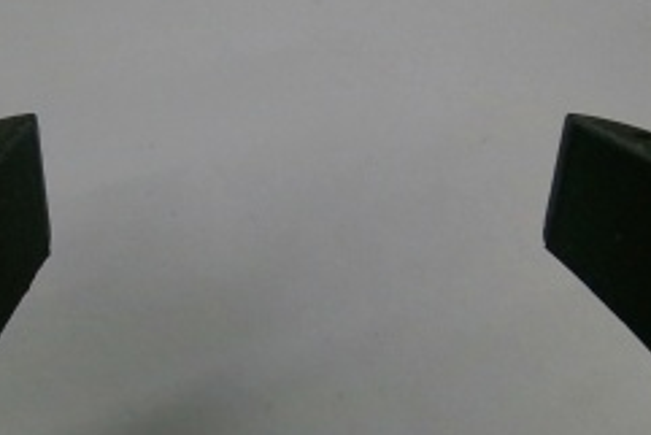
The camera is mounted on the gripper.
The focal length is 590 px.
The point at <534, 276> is 0.0 cm above the tabletop.
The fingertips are 4.7 cm off the tabletop.
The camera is 14.0 cm above the tabletop.
